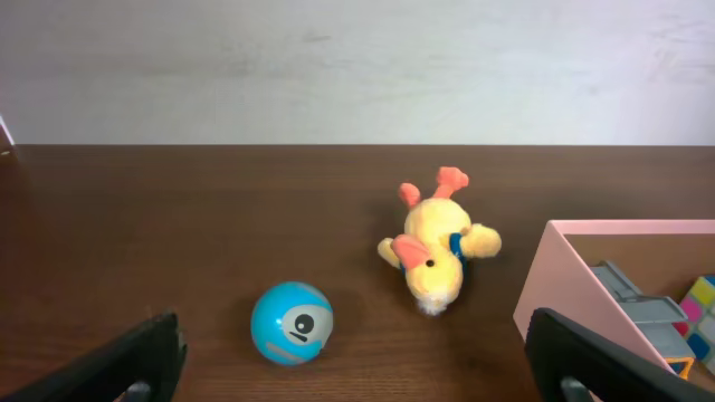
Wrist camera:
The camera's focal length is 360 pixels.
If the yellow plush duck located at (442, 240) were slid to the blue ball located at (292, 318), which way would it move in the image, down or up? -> down
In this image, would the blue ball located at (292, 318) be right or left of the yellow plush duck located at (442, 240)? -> left
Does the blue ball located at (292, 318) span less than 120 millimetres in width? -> yes
